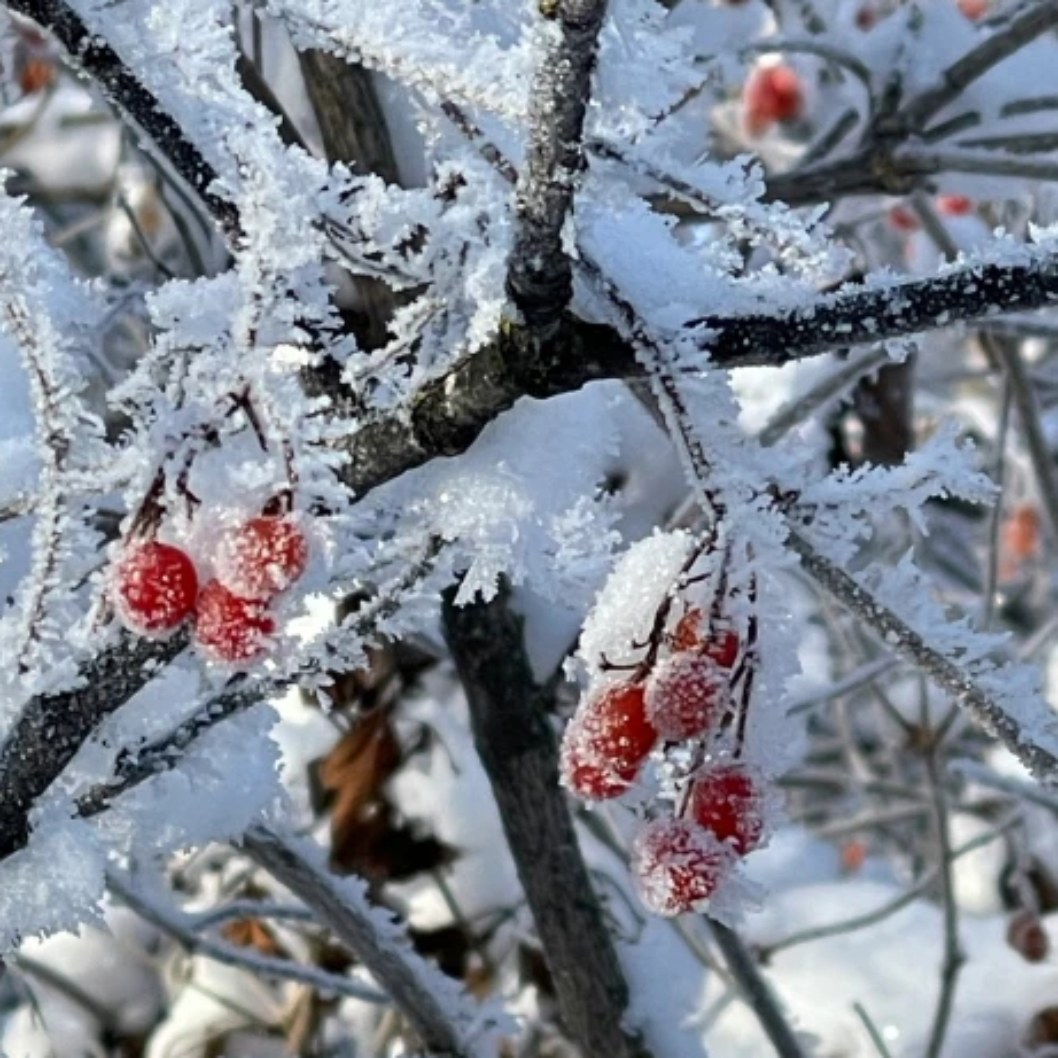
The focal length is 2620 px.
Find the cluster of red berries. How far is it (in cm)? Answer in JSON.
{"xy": [671, 724], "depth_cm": 23.4}
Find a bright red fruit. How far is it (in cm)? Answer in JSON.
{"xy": [607, 742], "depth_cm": 23.7}
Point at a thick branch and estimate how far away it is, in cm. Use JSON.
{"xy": [597, 992], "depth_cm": 35.5}
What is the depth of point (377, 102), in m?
0.335
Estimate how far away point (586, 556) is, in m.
0.238
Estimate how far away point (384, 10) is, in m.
0.213
